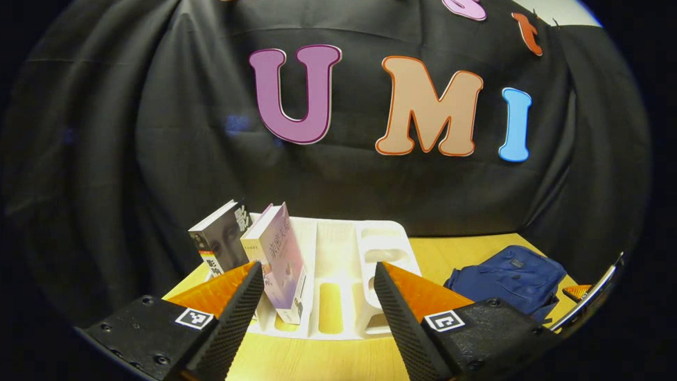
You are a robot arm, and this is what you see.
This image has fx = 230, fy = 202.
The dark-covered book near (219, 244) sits 29.8 cm from the camera.
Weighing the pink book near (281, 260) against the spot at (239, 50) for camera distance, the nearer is the pink book near (281, 260).
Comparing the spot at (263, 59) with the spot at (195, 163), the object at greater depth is the spot at (195, 163).
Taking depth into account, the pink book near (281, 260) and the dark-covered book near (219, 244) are 11.0 cm apart.
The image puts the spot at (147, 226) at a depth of 53.4 cm.
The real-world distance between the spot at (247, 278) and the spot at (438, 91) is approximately 63.5 cm.
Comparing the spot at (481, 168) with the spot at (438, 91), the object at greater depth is the spot at (481, 168).
